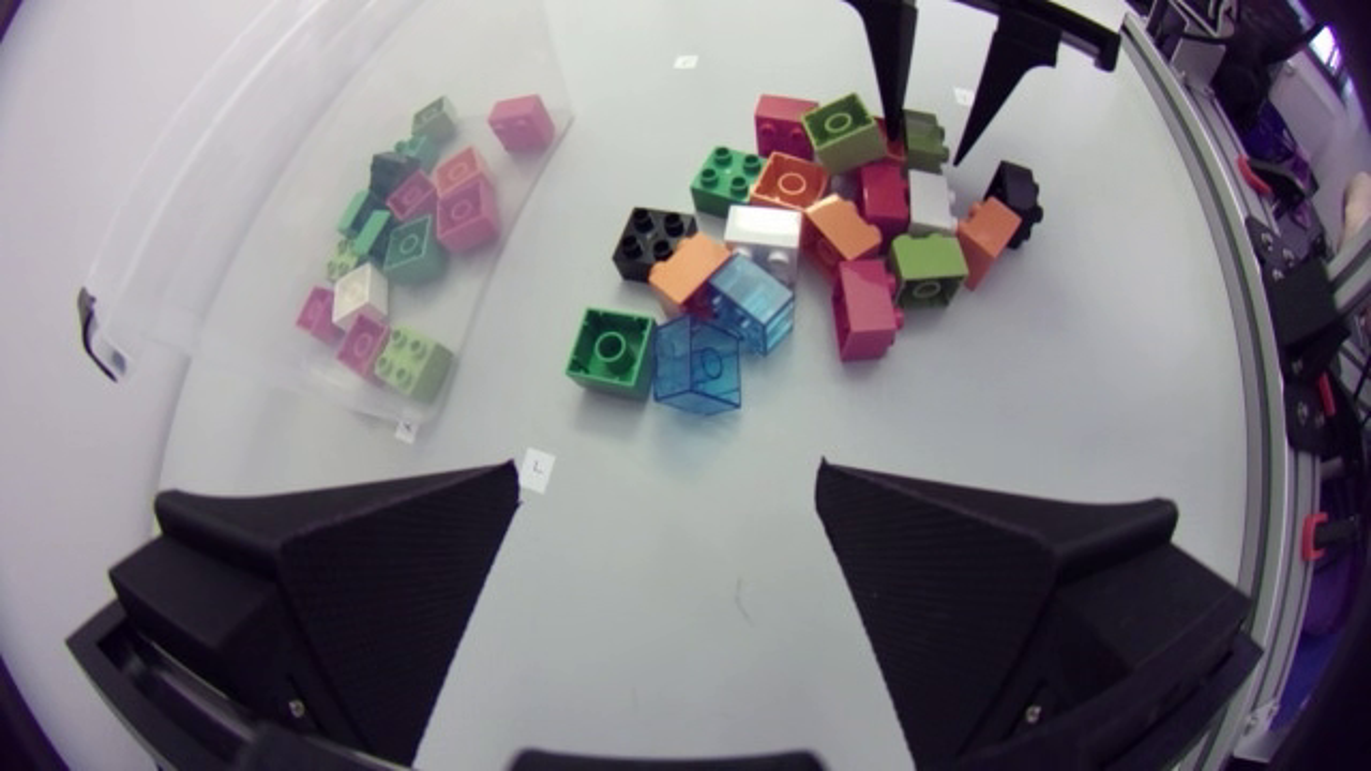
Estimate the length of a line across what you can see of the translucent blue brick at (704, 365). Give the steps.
True size: about 3.3 cm
Edges: (656, 365), (737, 365)
Apparent size = 737 - 656 = 81 px
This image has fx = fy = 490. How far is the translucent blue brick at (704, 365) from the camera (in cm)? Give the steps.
Depth = focal length * true size / apparent size = 490 * 3.3 / 81 = 20.0 cm
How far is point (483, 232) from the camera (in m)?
0.238
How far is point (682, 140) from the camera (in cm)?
27.0
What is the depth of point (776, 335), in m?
0.198
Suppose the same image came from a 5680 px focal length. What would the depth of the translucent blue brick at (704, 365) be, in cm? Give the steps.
Depth = focal length * true size / apparent size = 5680 * 3.3 / 81 = 231.4 cm
